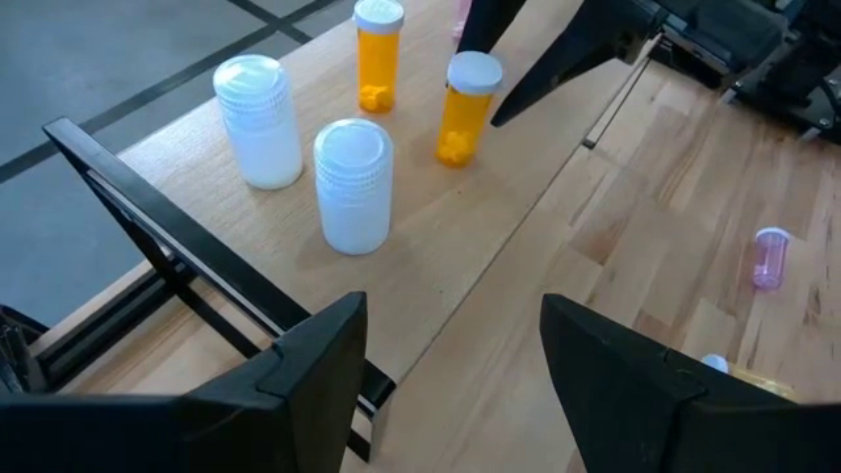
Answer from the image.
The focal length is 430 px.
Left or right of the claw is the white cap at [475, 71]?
right
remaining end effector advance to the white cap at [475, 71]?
5.0 inches
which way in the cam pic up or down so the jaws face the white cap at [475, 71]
up
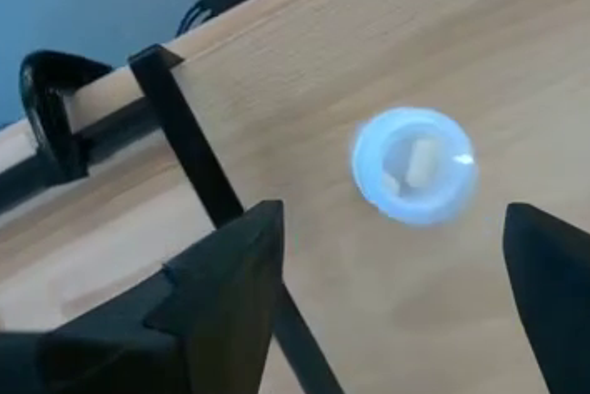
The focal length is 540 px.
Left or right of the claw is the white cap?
right
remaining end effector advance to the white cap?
3.8 inches
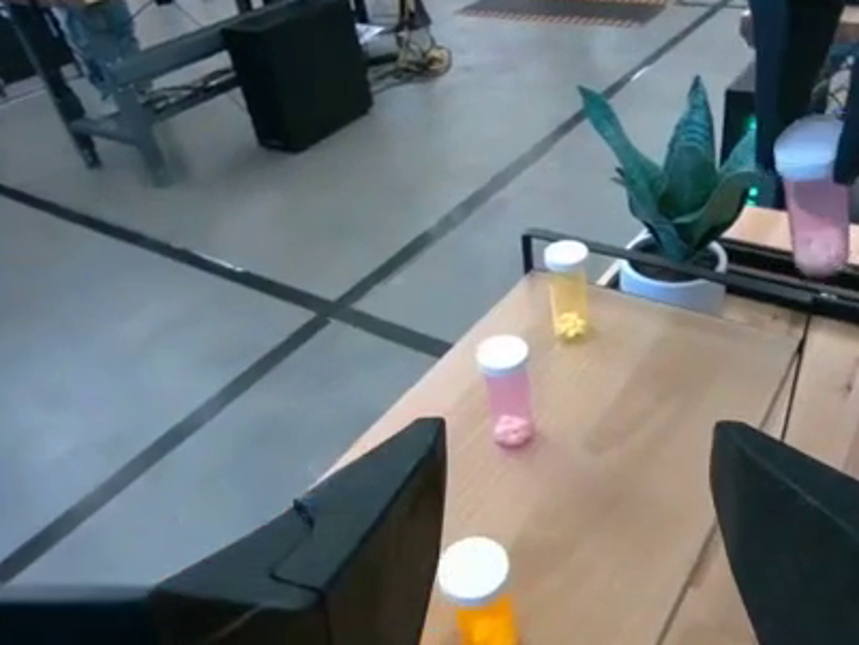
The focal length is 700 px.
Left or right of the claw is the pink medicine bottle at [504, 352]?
left
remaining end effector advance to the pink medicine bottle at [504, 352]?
9.1 inches
